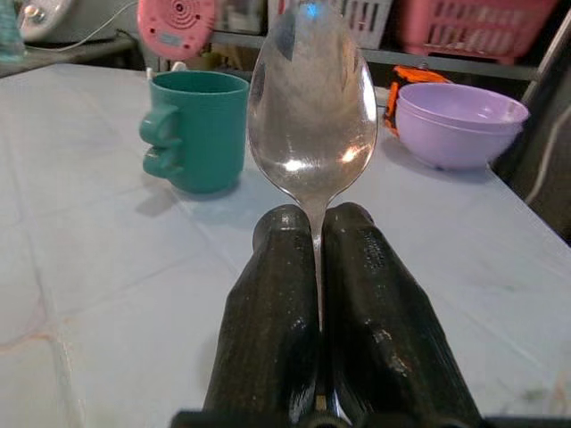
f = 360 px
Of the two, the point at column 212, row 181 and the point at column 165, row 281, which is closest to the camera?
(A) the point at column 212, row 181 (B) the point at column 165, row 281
B
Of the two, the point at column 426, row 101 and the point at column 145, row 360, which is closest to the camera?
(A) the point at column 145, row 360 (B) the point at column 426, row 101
A
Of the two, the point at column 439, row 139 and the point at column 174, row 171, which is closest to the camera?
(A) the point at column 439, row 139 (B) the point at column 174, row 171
B
